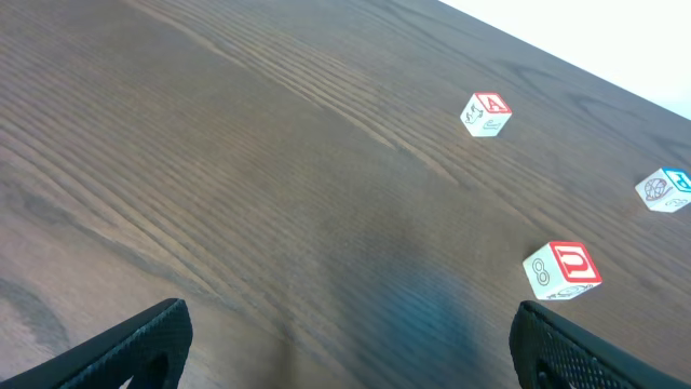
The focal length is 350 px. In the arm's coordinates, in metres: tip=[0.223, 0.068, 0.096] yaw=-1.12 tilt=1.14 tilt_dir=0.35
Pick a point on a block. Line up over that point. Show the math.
Block: pixel (559, 268)
Going straight down, the gripper lands: below the picture
Gap right in the picture ~ 0.163 m
Gap up in the picture ~ 0.075 m
Picture right, in the arm's axes = (cos(yaw), sin(yaw)) = (cos(-1.12), sin(-1.12)) = (0.436, -0.900)
Picture up, in the arm's axes = (-sin(yaw), cos(yaw)) = (0.900, 0.436)
Move = gap right * picture right + gap up * picture up = 0.163 * (0.436, -0.900) + 0.075 * (0.900, 0.436) = (0.139, -0.114) m
Target = tip + move = (0.223, 0.068) + (0.139, -0.114) = (0.362, -0.046) m
Distance to move = sqrt(0.139**2 + (-0.114)**2) = 0.180 m
Lined up to begin with (within 0.02 m)? 0.180 >= 0.02, so no
